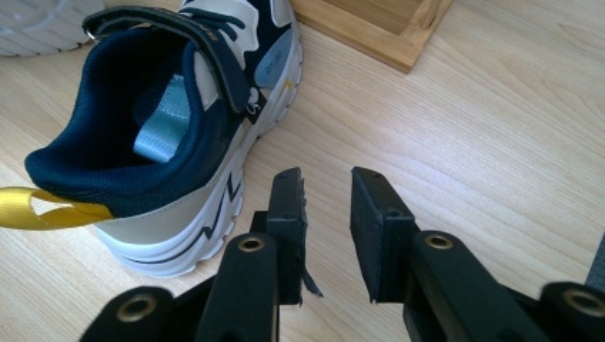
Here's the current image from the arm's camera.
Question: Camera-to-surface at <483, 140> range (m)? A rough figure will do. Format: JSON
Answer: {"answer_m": 0.22}

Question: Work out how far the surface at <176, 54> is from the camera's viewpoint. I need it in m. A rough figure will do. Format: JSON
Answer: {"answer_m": 0.19}

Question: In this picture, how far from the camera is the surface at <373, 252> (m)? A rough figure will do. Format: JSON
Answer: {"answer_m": 0.08}

